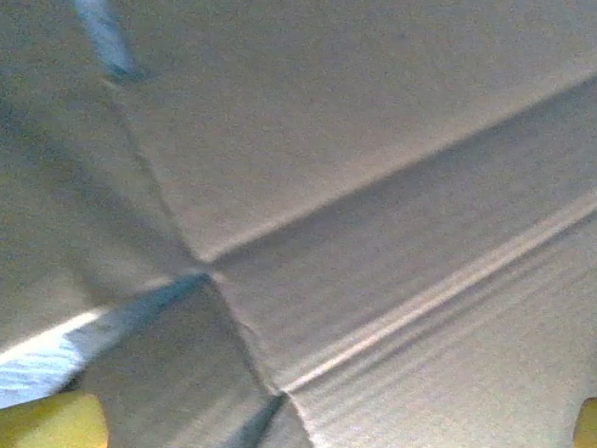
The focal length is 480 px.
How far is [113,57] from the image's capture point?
10.8cm

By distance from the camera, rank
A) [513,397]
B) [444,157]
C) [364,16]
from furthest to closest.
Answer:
1. [513,397]
2. [444,157]
3. [364,16]

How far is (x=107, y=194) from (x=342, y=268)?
0.231 ft

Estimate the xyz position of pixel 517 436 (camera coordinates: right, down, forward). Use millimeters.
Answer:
(106, 103, 217)

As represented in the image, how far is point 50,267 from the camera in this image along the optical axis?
0.116 meters

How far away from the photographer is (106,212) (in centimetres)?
11.7

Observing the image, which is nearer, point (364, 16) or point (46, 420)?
point (46, 420)

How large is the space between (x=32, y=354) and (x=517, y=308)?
17.1 cm

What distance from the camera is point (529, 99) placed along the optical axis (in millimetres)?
158

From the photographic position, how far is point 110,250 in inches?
4.71

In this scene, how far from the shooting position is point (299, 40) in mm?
122

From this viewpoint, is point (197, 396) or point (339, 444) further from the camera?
point (339, 444)

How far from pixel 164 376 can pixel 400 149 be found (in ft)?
0.315

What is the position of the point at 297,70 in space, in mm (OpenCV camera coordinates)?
(0, -40, 124)

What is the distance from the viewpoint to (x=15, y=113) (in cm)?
10.4

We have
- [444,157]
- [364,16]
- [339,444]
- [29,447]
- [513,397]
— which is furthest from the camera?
[513,397]

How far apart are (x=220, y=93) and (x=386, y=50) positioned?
0.158 feet

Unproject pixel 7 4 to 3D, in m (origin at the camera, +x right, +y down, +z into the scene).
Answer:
(-0.057, -0.043, 0.099)

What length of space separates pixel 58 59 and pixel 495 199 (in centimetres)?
13.7

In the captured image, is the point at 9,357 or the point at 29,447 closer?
the point at 29,447

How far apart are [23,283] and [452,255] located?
0.130 meters

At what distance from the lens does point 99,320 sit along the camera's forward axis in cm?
12.4

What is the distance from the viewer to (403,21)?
0.132 m
